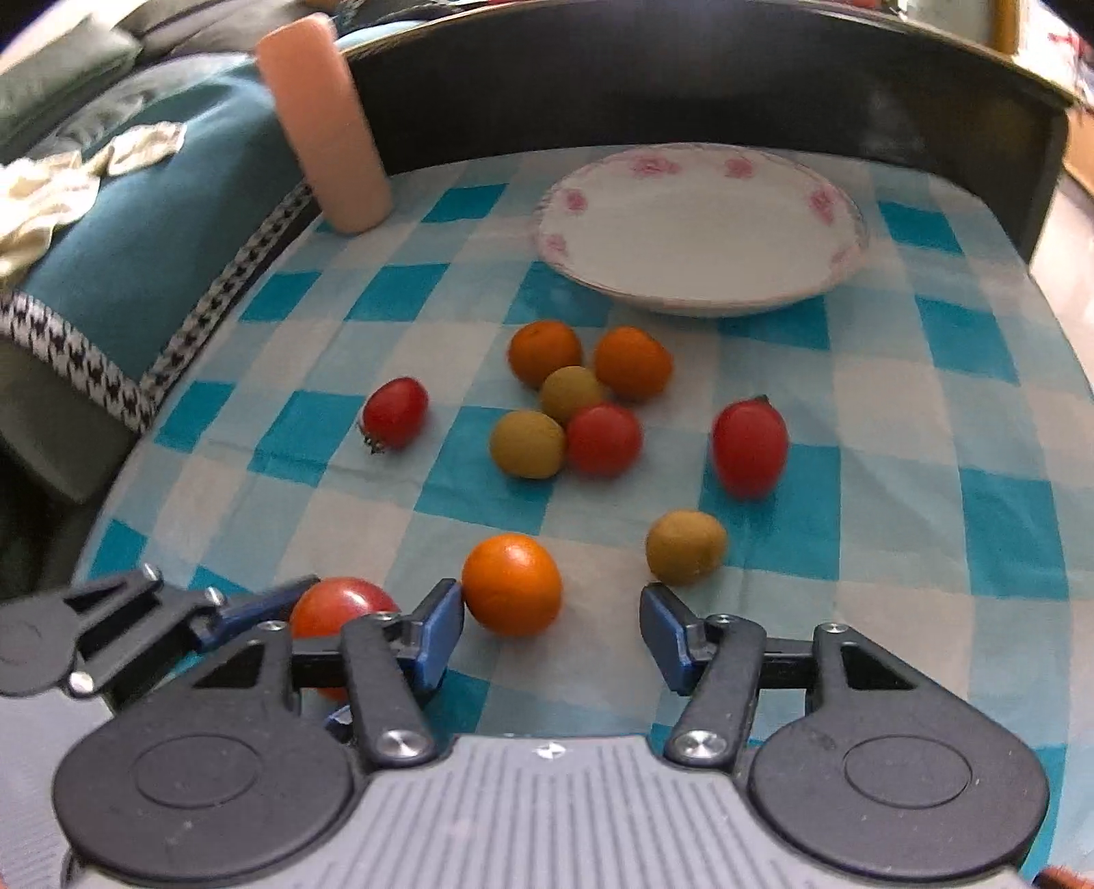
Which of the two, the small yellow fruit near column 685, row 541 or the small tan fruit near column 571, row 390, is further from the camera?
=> The small tan fruit
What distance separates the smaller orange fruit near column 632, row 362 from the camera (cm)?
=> Around 19.8 centimetres
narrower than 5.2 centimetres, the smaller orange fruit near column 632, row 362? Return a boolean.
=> True
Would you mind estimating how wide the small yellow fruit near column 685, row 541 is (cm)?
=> Around 2.7 centimetres
